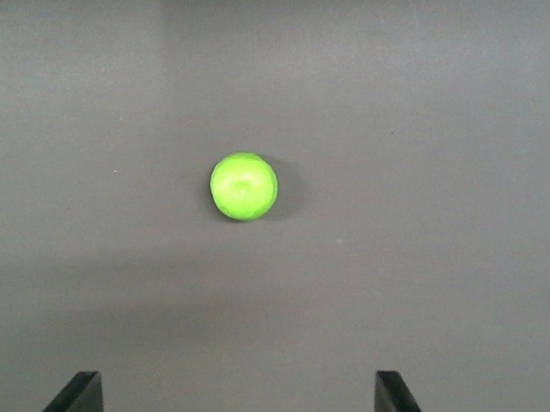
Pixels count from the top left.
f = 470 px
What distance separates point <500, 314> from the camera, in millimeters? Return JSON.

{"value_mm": 614}

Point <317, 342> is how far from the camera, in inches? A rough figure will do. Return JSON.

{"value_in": 24}

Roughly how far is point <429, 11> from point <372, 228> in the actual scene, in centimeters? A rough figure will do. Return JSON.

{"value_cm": 26}

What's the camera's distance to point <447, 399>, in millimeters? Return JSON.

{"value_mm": 636}

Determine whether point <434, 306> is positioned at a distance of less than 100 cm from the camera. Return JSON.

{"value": true}

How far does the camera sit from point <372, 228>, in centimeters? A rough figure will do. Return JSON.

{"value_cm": 59}

